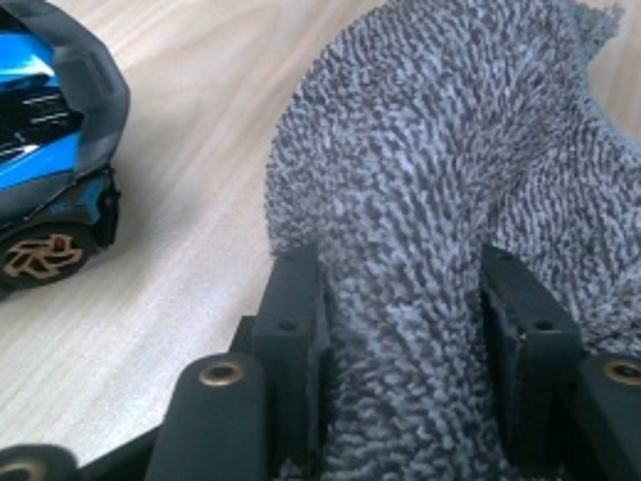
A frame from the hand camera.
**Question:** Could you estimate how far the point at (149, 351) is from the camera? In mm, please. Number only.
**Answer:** 130

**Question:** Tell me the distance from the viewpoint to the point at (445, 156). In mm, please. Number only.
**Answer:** 89

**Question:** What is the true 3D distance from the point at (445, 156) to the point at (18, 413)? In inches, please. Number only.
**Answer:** 4.2

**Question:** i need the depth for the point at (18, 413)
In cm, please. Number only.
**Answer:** 11.9

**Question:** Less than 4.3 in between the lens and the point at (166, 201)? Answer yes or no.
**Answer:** No

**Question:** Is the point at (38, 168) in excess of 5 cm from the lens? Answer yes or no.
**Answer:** Yes

